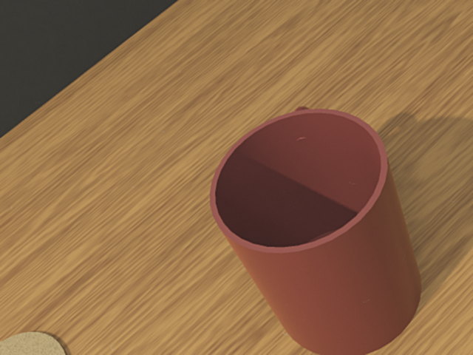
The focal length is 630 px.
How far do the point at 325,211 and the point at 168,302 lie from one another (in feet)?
0.409

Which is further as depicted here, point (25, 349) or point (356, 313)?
point (25, 349)

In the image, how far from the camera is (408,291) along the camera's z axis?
346 mm

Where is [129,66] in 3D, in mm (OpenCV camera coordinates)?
(-107, -112, 637)

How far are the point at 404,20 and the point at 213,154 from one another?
19.7cm

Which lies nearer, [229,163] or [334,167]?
[229,163]

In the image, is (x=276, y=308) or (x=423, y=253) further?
(x=423, y=253)

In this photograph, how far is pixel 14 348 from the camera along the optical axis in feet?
1.473

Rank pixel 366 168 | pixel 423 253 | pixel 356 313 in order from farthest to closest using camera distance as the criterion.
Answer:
pixel 423 253 > pixel 366 168 > pixel 356 313

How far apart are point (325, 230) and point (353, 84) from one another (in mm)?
144

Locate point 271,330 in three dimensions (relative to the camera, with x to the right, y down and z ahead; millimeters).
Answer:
(22, 94, 390)

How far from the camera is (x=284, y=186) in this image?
1.236 feet

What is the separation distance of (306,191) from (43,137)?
32.4cm

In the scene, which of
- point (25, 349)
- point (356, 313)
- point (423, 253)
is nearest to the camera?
point (356, 313)

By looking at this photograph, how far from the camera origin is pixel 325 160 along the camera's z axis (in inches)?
14.37

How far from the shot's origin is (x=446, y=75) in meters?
0.474

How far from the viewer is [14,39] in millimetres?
600

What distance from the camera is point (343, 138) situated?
1.124ft

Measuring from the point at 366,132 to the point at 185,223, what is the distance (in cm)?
19.4

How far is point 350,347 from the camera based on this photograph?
35.2 centimetres

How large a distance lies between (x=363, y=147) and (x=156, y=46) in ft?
1.186

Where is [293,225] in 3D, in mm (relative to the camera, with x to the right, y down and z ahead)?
(36, 31, 401)

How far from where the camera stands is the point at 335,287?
0.306 m
